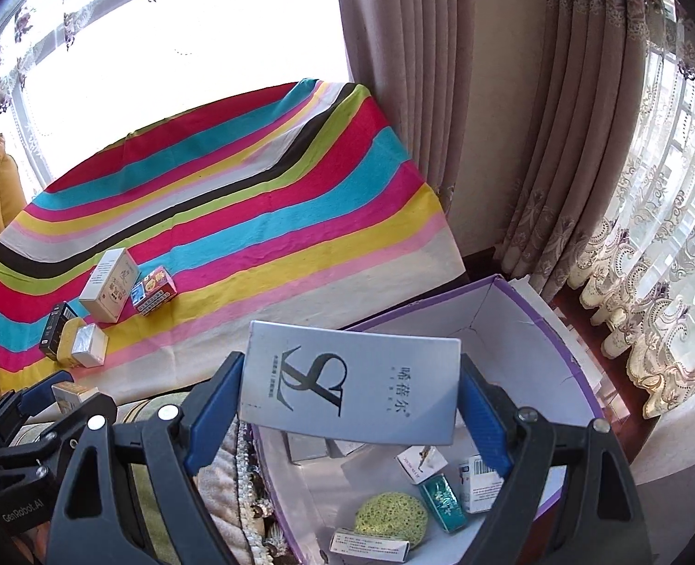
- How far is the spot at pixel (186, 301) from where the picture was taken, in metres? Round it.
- About 0.31m.
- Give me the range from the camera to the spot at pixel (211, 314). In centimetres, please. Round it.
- Roughly 30cm.
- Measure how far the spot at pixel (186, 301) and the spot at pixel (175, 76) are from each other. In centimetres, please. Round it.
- Best guess: 59cm.
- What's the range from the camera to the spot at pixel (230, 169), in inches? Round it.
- Looks like 21in.
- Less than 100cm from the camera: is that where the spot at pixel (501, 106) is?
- yes
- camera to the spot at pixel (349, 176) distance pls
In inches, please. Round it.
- Estimated at 17in.
